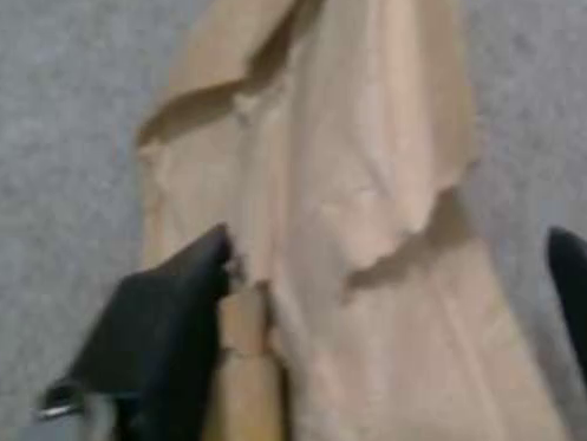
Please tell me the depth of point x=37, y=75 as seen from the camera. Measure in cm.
I'd estimate 16.2 cm.
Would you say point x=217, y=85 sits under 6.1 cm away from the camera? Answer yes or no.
No
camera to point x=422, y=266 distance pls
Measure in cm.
Approximately 12.2 cm.
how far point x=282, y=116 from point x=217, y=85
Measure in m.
Estimated: 0.018 m.
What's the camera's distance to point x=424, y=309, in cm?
Depth: 12.0 cm.
